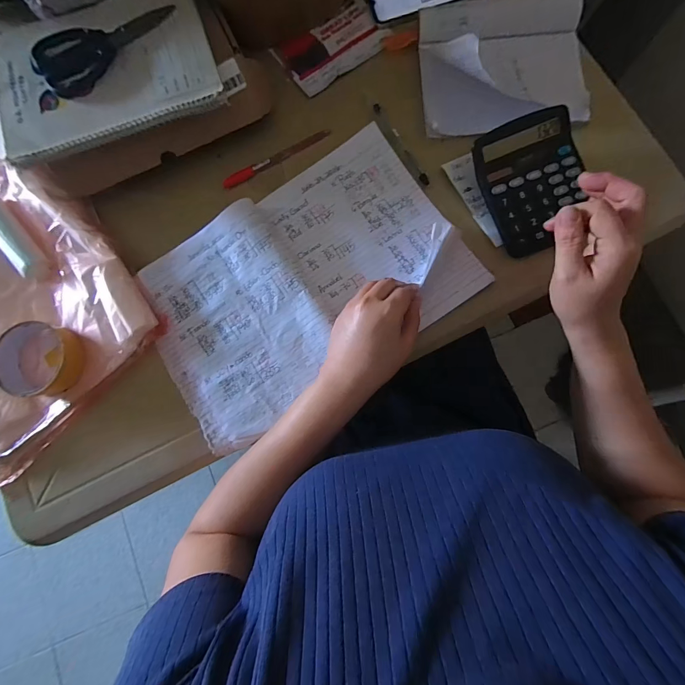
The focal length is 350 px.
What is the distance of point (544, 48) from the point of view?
443 mm

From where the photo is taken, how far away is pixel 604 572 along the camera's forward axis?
0.637 feet

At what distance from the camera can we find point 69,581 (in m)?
0.997

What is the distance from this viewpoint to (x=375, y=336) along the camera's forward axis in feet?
1.086

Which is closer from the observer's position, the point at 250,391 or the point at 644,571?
the point at 644,571

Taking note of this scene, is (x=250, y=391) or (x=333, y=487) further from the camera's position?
(x=250, y=391)

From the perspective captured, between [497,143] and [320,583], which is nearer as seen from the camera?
[320,583]

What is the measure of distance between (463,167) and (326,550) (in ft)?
1.451

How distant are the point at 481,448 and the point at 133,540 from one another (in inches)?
46.07

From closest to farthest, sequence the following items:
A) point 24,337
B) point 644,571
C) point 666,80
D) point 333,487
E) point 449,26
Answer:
1. point 644,571
2. point 333,487
3. point 24,337
4. point 449,26
5. point 666,80

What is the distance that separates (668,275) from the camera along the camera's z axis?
108.9cm

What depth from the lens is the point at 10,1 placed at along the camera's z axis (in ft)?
1.370

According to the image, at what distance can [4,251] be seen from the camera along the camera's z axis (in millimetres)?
416

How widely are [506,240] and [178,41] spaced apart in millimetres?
440

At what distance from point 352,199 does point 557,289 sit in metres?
0.253

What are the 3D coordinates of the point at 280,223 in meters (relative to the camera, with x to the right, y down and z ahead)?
(-0.077, -0.148, 0.434)

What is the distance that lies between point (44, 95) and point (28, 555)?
4.007 ft

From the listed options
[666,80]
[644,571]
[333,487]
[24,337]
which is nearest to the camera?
[644,571]

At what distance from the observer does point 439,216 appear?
1.387 feet

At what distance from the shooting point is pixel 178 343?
0.413 metres

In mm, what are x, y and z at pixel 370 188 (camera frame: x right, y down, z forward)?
(35, -192, 436)

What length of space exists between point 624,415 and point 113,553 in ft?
4.212

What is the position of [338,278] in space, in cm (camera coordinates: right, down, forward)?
(-0.4, -7.7, 42.3)
